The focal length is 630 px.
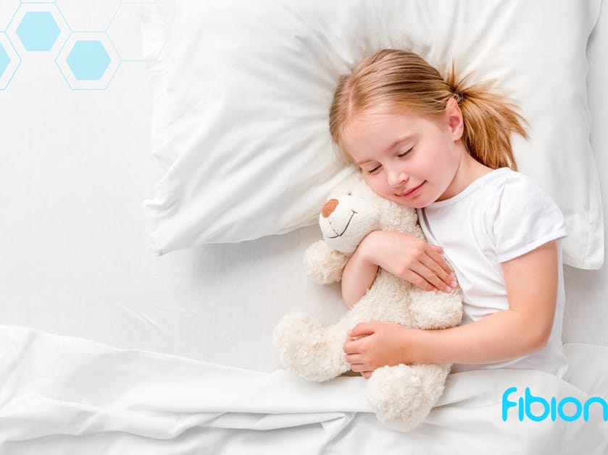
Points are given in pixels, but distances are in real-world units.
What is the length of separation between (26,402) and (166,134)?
49 cm

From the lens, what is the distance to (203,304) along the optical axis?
1087 mm

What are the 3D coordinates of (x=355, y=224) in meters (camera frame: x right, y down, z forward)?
(0.08, 0.00, 0.96)

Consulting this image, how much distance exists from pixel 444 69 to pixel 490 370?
489 mm

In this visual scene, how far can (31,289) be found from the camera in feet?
3.64

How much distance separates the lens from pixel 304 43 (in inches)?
39.8

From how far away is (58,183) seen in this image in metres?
1.15

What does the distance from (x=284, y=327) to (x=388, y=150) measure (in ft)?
1.03

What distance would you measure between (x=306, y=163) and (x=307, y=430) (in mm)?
431

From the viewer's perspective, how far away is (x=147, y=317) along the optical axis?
3.58ft

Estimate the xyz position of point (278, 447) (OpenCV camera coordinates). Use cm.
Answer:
(-4, 35, 101)

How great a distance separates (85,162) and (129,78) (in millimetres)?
181

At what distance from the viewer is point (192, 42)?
1007mm

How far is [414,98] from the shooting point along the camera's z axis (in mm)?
943

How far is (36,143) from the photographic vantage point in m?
1.16

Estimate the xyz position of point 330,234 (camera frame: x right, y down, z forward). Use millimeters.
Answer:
(41, 11, 967)

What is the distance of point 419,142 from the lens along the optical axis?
36.9 inches

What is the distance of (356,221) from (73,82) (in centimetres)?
63

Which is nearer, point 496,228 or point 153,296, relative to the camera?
point 496,228
